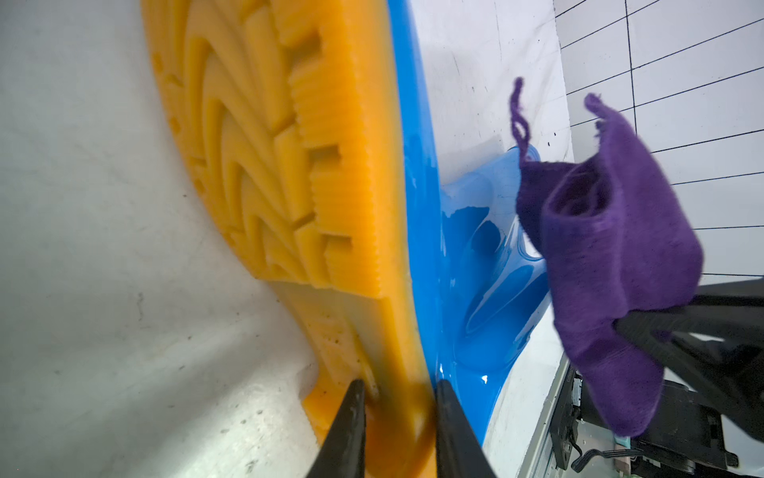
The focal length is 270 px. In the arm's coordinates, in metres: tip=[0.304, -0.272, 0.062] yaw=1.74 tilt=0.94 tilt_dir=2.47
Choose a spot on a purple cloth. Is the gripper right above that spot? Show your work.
Purple cloth: pixel (611, 247)
Going straight down, the gripper lands at: (321, 359)
Offset right in the picture ≈ 0.080 m
Offset up in the picture ≈ 0.048 m
Picture right, in the arm's axes = (cos(yaw), sin(yaw)) = (cos(1.74), sin(1.74)) = (-0.168, 0.986)
Picture up, in the arm's axes = (-sin(yaw), cos(yaw)) = (-0.986, -0.168)
Move = offset right · picture right + offset up · picture up = 0.080 · (-0.168, 0.986) + 0.048 · (-0.986, -0.168) = (-0.061, 0.071) m
Goal = tip + move = (0.304, -0.272) + (-0.061, 0.071) = (0.243, -0.201) m
Length of the move = √((-0.061)² + 0.071²) = 0.094 m
Lined up (within 0.02 m)? 0.094 ≥ 0.02, so no
